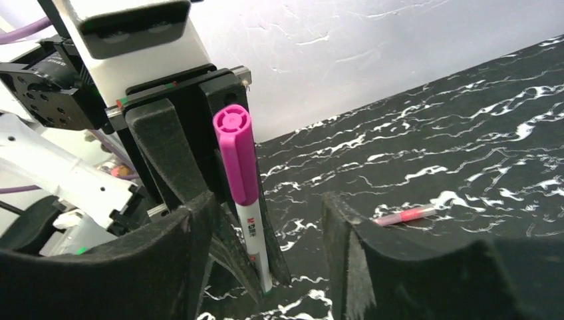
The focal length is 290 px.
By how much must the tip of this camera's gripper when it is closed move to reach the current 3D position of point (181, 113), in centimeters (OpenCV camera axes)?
(-4.5, -4.4, 0.1)

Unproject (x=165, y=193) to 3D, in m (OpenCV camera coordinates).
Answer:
(-0.067, 0.018, 0.165)

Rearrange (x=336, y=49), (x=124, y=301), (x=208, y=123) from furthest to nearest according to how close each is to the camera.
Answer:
(x=336, y=49) → (x=208, y=123) → (x=124, y=301)

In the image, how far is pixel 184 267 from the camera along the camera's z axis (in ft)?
0.34

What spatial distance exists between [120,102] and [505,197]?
0.38m

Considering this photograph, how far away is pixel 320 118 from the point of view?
0.61m

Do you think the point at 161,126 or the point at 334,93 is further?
the point at 334,93

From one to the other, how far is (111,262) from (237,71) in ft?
0.44

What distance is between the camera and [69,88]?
218mm

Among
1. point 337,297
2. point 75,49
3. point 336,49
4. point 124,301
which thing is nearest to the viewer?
point 124,301

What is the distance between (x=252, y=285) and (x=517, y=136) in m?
0.39

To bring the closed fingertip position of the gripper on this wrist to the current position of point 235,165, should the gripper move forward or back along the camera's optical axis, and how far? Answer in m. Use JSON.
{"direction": "back", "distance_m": 0.049}

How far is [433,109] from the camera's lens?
46.5 cm

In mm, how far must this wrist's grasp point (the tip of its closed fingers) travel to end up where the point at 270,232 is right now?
27

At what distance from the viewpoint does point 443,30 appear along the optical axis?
19.41 inches

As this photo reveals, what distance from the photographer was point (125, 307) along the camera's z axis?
65mm

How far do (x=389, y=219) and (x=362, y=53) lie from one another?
1.071 feet

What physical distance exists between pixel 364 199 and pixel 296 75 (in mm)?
298

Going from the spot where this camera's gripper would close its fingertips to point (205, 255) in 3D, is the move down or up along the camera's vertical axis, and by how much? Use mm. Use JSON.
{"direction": "down", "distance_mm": 25}

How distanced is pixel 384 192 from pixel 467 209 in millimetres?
102

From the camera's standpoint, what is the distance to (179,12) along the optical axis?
12.0 cm

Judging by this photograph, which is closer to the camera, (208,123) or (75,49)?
(208,123)

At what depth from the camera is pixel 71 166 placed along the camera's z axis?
15.34 inches

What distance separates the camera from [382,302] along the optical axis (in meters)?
0.07

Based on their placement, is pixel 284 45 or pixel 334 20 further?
pixel 284 45

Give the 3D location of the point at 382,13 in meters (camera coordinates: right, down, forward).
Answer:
(0.170, -0.254, 0.486)

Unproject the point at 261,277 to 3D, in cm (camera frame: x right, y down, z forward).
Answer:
(-1.2, 6.5, 16.4)
